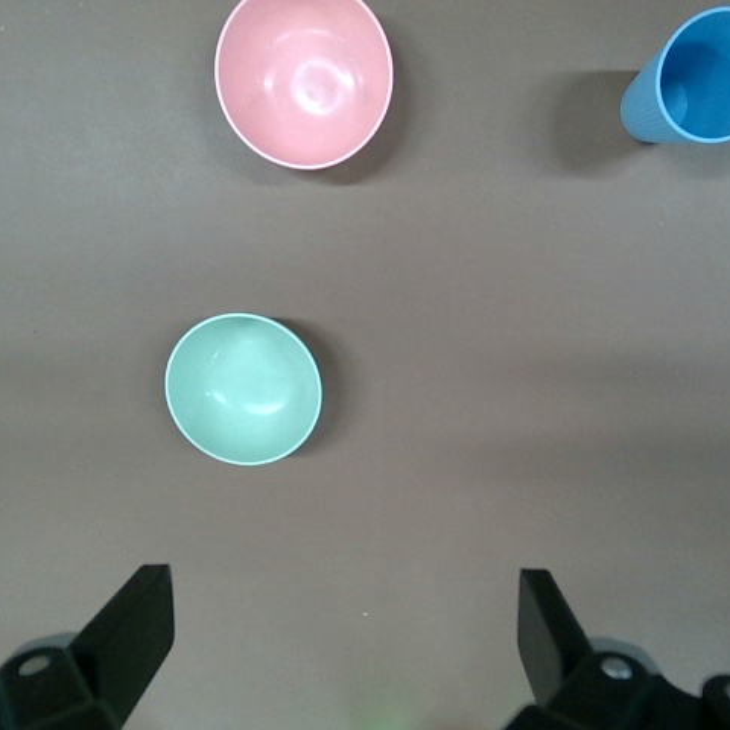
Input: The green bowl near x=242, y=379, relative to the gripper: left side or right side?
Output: left
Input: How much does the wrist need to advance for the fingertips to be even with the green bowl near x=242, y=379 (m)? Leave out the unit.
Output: 0.392
